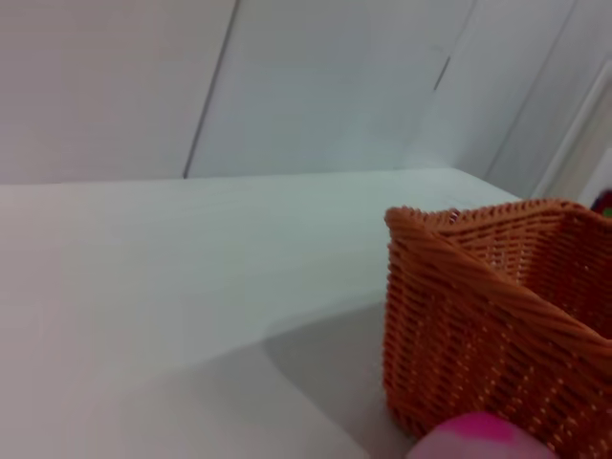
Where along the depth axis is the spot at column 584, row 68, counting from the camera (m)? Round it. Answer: Its depth is about 1.12 m.
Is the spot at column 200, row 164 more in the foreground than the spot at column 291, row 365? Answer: No
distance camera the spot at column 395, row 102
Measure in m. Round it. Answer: 0.68 m, roughly.
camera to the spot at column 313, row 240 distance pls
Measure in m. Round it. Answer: The spot at column 313, row 240 sits about 0.49 m away.
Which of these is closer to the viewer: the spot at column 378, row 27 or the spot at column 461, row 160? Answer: The spot at column 378, row 27, I think.
